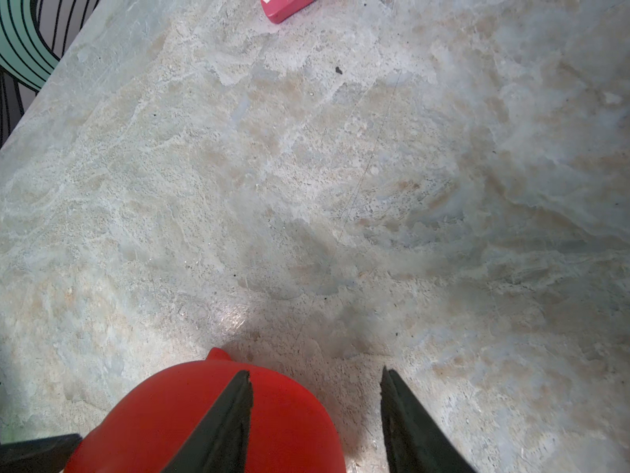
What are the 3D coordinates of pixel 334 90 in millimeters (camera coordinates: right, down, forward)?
(13, -93, 181)

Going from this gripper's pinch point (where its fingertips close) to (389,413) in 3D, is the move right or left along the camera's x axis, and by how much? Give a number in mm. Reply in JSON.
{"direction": "right", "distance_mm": 24}

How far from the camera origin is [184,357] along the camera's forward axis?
7.59 inches

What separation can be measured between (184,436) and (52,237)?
26.7 centimetres

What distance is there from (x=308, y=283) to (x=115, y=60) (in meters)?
0.278

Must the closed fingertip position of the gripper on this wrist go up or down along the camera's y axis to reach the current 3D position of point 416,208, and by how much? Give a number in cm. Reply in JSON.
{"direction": "up", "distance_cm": 6.5}

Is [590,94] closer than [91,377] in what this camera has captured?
Yes

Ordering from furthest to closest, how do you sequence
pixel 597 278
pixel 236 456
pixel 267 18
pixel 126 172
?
1. pixel 126 172
2. pixel 267 18
3. pixel 597 278
4. pixel 236 456

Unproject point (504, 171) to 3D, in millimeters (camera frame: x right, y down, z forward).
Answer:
(103, -33, 147)

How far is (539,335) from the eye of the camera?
0.136 meters

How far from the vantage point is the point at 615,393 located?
0.415 feet

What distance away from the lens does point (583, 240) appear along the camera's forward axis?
13.5 cm

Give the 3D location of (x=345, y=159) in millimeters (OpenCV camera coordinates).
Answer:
(20, -47, 173)

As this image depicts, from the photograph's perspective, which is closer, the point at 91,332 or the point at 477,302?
the point at 477,302

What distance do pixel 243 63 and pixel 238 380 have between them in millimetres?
211

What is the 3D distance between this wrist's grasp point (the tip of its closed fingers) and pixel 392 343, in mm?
75

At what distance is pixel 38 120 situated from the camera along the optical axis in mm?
274

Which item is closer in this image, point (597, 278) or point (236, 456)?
point (236, 456)

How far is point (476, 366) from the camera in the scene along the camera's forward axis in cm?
14.2

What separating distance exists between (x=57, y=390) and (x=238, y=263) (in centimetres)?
20.5

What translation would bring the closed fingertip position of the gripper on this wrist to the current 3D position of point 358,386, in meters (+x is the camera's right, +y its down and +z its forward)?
(0.027, 0.032, 0.062)

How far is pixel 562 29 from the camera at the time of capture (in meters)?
0.146

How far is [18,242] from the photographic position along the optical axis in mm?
263

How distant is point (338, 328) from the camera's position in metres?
0.164

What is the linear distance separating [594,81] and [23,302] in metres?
0.462

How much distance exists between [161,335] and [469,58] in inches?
10.70

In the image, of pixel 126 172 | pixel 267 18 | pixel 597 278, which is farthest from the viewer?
pixel 126 172
